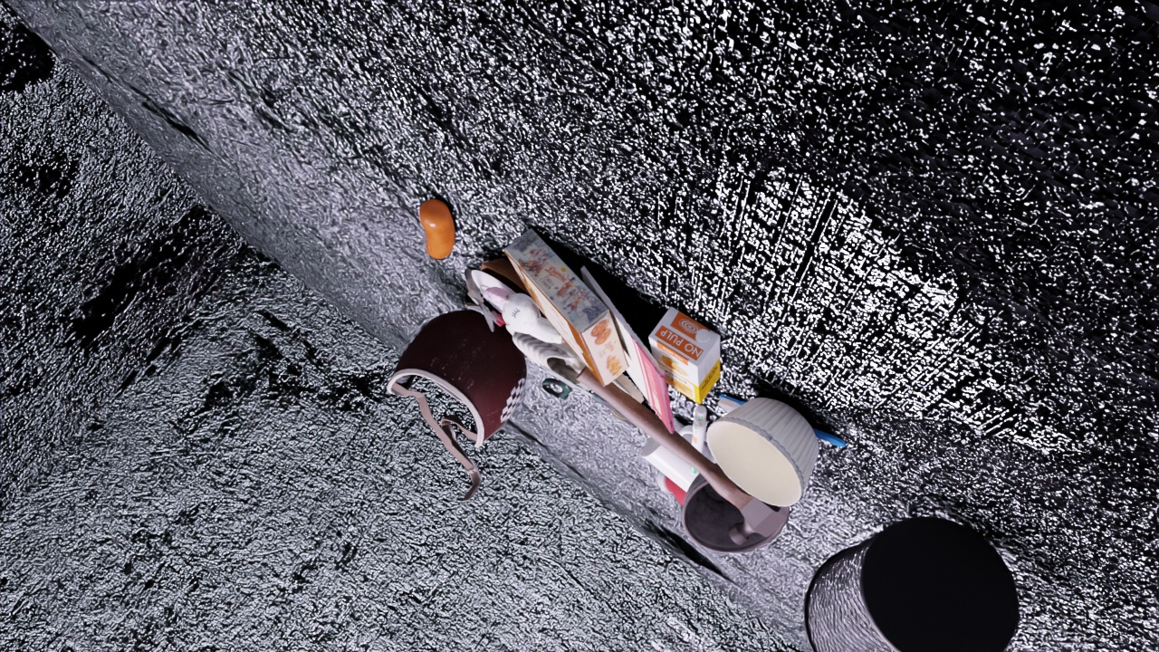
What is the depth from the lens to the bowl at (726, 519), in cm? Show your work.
Edges: (685, 496), (780, 533)
True size across the line of sight ≈ 14.1 cm
Apparent size = sqrt((780 - 685)^2 + (533 - 496)^2) = 102 px
Focal length ≈ 830 px
Depth = focal length * true size / apparent size = 830 * 14.1 / 102 = 114.7 cm
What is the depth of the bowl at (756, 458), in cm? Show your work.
Edges: (711, 424), (800, 499)
True size across the line of sight ≈ 12.2 cm
Apparent size = sqrt((800 - 711)^2 + (499 - 424)^2) = 116 px
Depth = focal length * true size / apparent size = 830 * 12.2 / 116 = 87.3 cm
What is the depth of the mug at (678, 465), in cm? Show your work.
Edges: (647, 440), (693, 482)
True size across the line of sight ≈ 9.0 cm
Apparent size = sqrt((693 - 647)^2 + (482 - 440)^2) = 62 px
Depth = focal length * true size / apparent size = 830 * 9.0 / 62 = 120.5 cm
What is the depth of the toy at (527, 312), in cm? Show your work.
Edges: (485, 291), (562, 342)
True size across the line of sight ≈ 12.0 cm
Apparent size = sqrt((562 - 485)^2 + (342 - 291)^2) = 92 px
Depth = focal length * true size / apparent size = 830 * 12.0 / 92 = 108.3 cm
